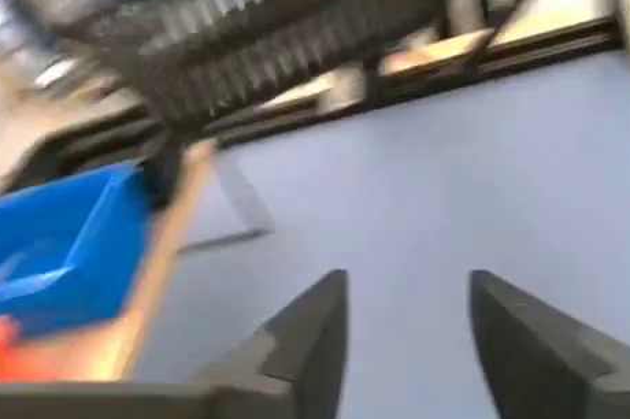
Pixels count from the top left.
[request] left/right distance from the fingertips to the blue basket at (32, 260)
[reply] 11 in to the left
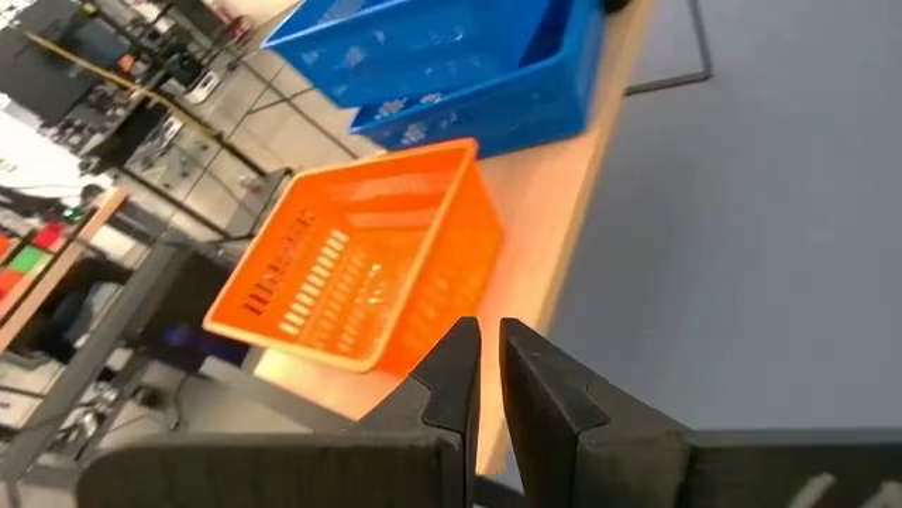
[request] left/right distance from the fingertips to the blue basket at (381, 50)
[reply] 2 in to the left
